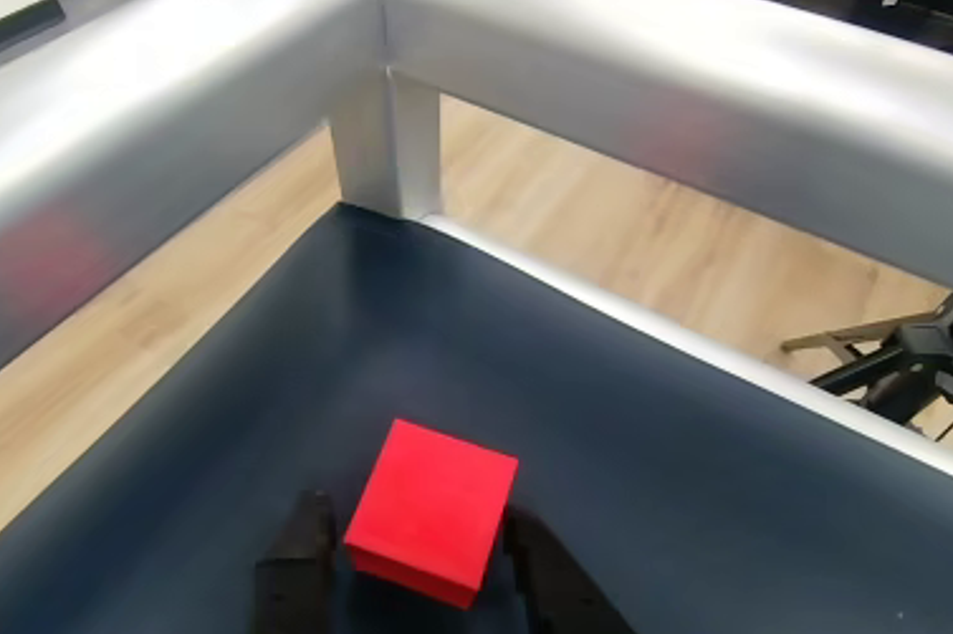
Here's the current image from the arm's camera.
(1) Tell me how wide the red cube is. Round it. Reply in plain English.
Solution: The span of the red cube from edge to edge is 3 centimeters.
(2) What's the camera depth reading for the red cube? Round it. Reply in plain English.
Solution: The estimated depth of the red cube from the camera is 15 centimeters.
